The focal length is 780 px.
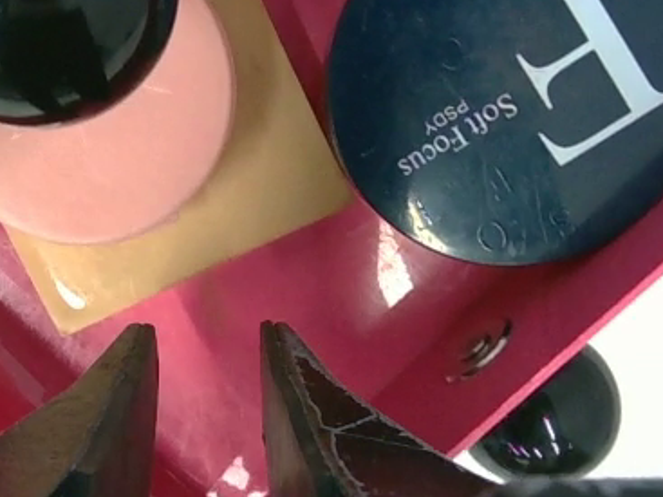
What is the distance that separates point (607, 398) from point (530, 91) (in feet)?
0.189

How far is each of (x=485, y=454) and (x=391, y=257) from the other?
0.045 meters

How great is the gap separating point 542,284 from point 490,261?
0.016 m

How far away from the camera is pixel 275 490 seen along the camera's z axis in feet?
0.381

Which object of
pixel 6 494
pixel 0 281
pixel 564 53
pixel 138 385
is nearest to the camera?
pixel 6 494

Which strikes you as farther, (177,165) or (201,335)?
(201,335)

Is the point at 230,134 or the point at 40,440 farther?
the point at 230,134

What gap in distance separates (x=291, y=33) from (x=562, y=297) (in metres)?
0.073

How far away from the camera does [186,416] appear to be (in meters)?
0.177

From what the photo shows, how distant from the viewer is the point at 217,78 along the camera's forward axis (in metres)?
0.131

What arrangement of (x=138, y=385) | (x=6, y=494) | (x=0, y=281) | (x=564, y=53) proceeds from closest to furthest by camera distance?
(x=6, y=494), (x=138, y=385), (x=564, y=53), (x=0, y=281)

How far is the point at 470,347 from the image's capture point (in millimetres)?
155

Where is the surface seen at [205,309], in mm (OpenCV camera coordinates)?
(-29, 14, 172)

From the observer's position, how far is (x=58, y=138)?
0.130 m

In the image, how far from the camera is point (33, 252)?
0.150m

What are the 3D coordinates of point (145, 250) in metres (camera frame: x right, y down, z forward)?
(-0.037, 0.000, 0.152)

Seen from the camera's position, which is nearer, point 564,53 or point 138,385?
point 138,385

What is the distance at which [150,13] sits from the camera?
0.248 ft

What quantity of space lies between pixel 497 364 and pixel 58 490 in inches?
3.56

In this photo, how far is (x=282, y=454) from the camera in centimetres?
10.4

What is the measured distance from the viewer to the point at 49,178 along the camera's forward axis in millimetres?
131

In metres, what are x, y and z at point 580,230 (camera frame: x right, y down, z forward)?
(0.042, -0.003, 0.141)
